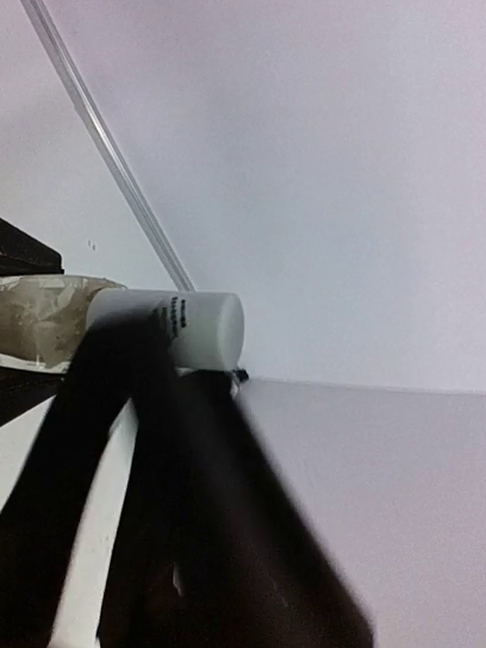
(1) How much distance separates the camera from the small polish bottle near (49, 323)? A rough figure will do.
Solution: 79 millimeters
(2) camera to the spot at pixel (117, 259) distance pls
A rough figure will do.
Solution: 567 millimeters
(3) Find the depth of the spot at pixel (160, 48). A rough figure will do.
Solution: 423 millimeters
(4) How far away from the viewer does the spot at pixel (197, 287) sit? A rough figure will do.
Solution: 766 millimeters
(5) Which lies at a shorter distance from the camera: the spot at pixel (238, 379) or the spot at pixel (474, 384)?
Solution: the spot at pixel (474, 384)
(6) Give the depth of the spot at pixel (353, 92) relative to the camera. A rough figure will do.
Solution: 394 millimeters
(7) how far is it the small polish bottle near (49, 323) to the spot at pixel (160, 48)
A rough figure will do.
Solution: 492 millimeters
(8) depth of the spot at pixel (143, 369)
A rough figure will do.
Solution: 69 millimeters
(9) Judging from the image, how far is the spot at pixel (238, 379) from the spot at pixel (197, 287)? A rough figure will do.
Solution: 252 millimeters
